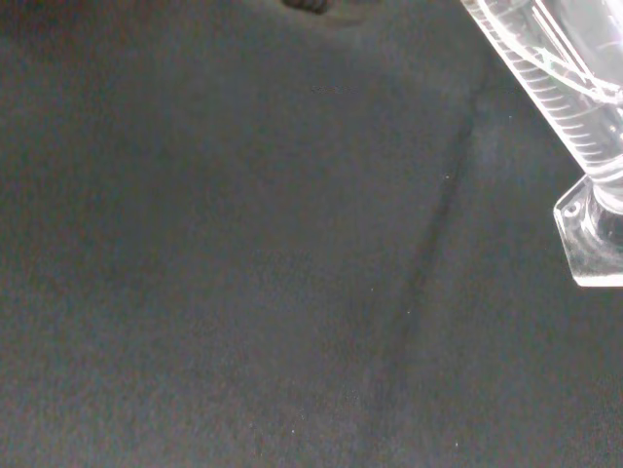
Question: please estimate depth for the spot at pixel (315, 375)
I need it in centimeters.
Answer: Roughly 25.0cm.

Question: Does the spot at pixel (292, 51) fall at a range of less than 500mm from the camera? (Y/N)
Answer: Y

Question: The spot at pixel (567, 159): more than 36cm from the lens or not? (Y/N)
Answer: N

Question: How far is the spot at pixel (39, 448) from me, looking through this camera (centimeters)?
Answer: 22.2cm or so.

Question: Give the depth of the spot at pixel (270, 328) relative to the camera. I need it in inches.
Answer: Estimated at 9.7in.

